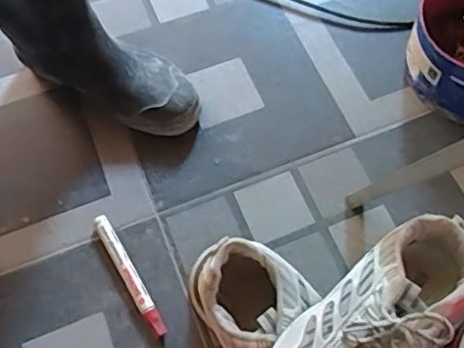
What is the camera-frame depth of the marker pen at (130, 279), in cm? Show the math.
Opposite edges: (97, 217), (165, 341)
Real size parallel to the image plane ≈ 14.5 cm
Apparent size = √((165 − 97)² + (341 − 217)²) = 141 px
Focal length ≈ 590 px
Distance from the camera = focal length × real size ÷ apparent size = 590 × 14.5 ÷ 141 = 60.7 cm
